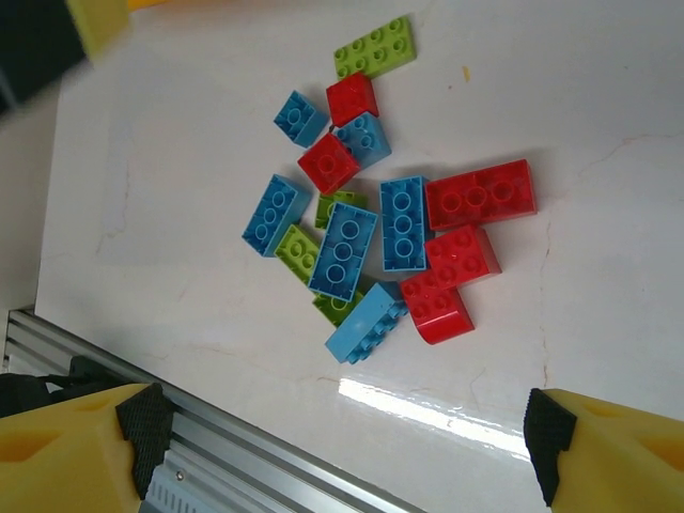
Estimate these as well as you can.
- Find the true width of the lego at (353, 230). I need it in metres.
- Roughly 0.031 m.
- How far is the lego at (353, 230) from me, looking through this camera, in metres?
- Its depth is about 0.295 m.
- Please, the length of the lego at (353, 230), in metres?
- I'd put the lego at (353, 230) at 0.064 m.
